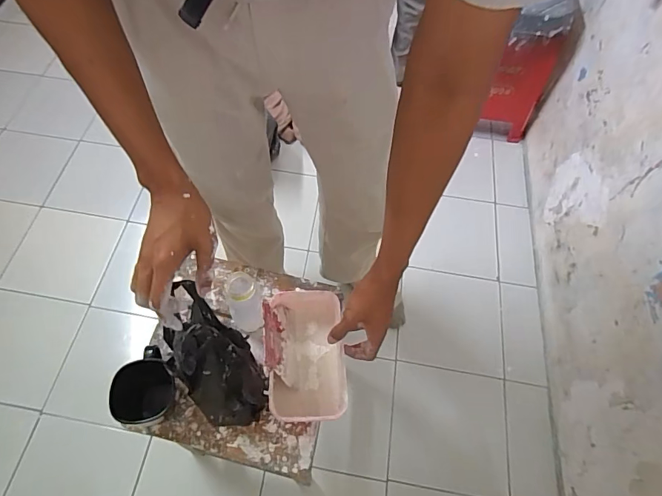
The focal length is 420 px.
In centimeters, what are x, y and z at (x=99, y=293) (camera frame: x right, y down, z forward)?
(-71.1, 14.0, 125.4)

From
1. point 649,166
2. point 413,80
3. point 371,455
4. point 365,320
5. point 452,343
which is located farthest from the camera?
point 452,343

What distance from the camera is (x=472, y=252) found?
1392 mm

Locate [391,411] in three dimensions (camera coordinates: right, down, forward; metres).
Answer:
(0.157, 0.437, 1.133)

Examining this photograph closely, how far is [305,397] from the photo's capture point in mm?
638

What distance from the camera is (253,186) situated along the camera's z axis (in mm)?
805

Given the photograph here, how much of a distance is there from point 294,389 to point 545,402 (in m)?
0.84

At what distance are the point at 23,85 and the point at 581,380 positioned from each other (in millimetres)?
2243

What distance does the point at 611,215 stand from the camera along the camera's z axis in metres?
1.05

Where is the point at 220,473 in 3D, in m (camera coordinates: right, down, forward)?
(-0.278, 0.564, 1.039)

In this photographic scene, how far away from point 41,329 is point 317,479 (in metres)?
0.89

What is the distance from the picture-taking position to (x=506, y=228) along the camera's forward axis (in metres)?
1.44

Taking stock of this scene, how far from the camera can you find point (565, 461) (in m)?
1.06

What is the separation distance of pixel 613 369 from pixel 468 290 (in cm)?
43.2

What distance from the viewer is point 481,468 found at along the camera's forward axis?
1.09 m

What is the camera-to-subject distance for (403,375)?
117.9 centimetres

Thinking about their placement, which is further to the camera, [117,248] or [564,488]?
[117,248]

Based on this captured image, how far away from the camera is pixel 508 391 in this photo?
3.850 feet

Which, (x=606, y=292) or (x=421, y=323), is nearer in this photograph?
(x=606, y=292)

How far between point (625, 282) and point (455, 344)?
44.1 centimetres

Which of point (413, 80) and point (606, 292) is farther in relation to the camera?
point (606, 292)

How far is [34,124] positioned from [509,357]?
1.99m

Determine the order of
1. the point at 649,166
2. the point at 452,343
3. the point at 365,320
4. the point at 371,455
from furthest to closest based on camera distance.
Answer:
the point at 452,343
the point at 371,455
the point at 649,166
the point at 365,320
